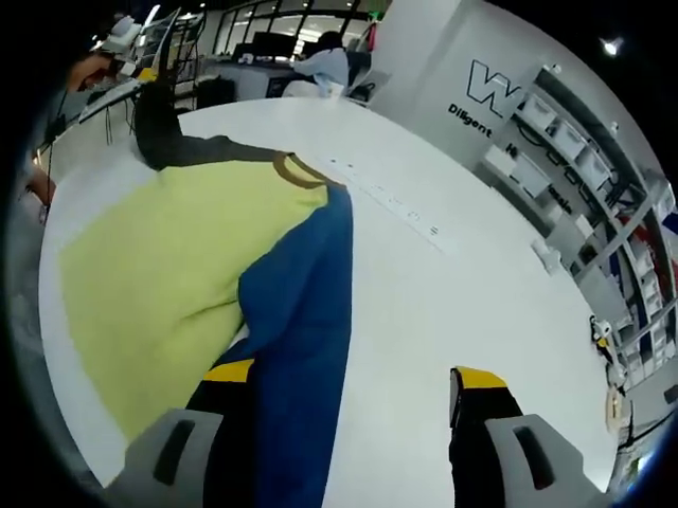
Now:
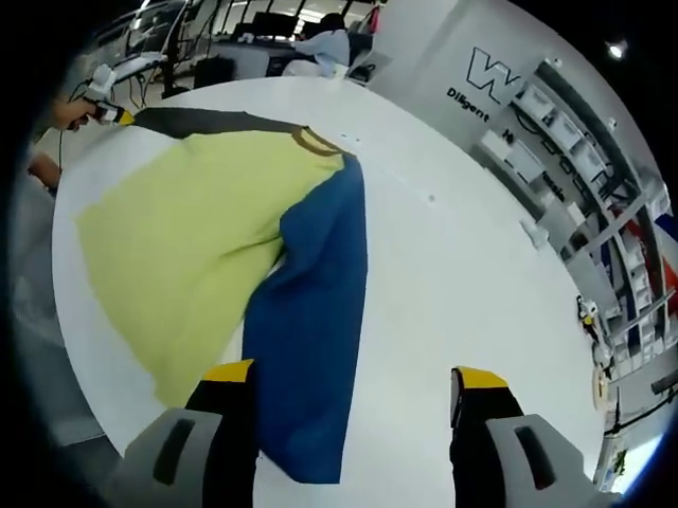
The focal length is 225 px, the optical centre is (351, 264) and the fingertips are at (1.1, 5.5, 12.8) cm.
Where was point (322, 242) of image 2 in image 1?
[298, 295]
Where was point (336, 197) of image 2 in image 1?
[317, 238]
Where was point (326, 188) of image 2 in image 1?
[304, 230]
